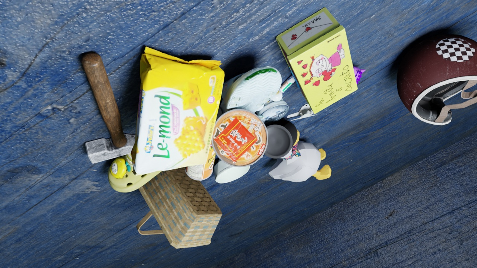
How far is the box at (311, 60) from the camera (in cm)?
74.6
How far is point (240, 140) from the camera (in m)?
0.717
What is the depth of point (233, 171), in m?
1.058
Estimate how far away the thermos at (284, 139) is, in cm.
94.8
